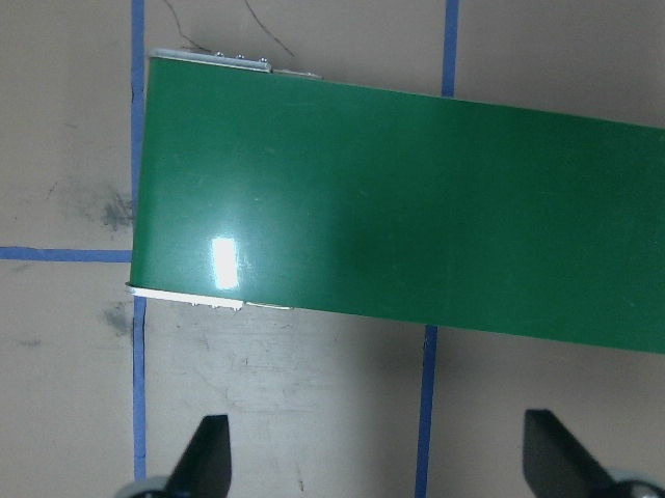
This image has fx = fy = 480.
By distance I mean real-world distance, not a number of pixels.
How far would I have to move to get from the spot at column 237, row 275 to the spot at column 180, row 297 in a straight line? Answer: 4.1 centimeters.
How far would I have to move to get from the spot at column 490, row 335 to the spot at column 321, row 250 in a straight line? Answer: 17.5 centimeters.
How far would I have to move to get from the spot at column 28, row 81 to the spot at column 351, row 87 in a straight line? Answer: 26.1 centimeters.
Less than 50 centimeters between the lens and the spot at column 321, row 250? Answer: Yes.
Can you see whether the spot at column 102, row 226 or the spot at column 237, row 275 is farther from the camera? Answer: The spot at column 102, row 226.
